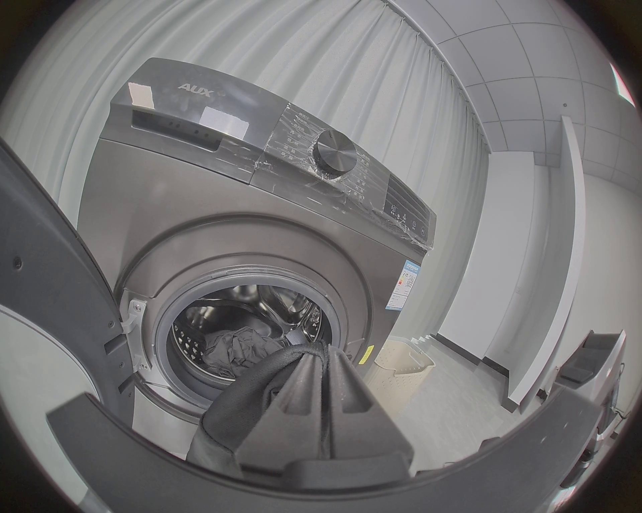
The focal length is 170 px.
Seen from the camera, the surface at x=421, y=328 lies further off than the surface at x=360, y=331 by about 133.2 cm.
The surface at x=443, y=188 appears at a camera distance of 121.2 cm.
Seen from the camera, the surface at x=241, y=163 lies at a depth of 17.0 cm.
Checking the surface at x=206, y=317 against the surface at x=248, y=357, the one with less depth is the surface at x=248, y=357.
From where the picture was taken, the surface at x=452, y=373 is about 117.6 cm away.
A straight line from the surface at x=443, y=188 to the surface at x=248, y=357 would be 168.4 cm long.
